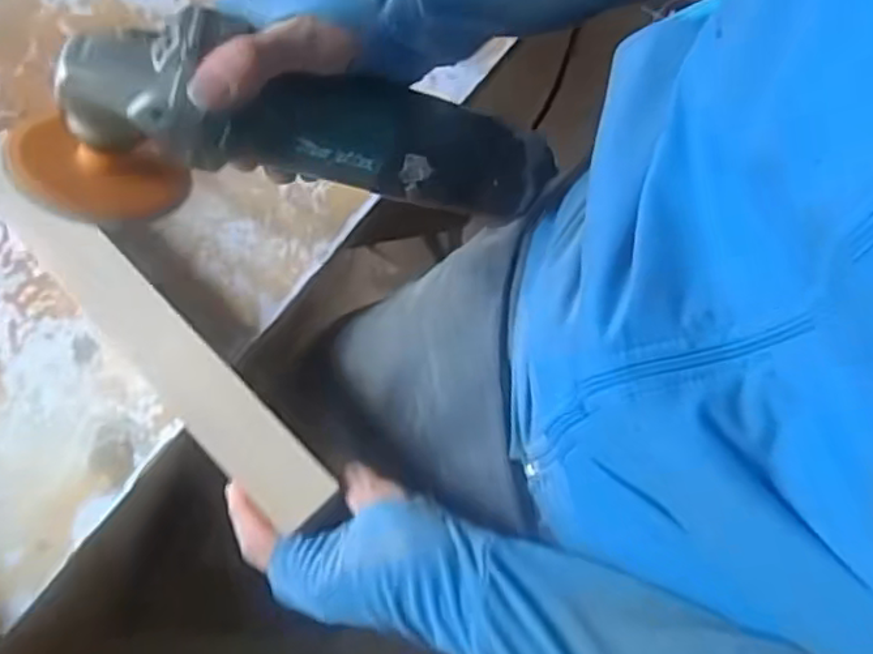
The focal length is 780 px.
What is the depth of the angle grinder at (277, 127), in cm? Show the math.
Endpoints: (15, 181), (551, 181)
Real span: about 29.1 cm
Apparent span = 551 - 15 = 536 px
Distance = focal length * real span / apparent span = 780 * 29.1 / 536 = 42.3 cm
